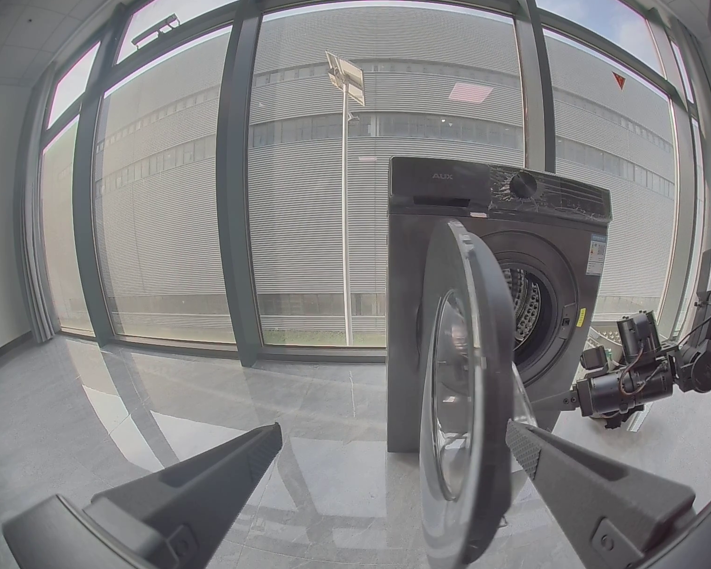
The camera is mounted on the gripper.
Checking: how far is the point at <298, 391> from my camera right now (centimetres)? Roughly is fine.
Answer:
102 cm
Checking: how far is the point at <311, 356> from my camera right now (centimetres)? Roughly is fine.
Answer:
125 cm
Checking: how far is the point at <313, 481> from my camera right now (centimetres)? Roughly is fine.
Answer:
57 cm
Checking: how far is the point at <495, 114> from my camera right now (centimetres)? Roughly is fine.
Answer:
92 cm
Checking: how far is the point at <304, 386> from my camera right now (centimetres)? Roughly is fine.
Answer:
105 cm
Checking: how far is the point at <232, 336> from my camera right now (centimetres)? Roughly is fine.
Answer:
135 cm
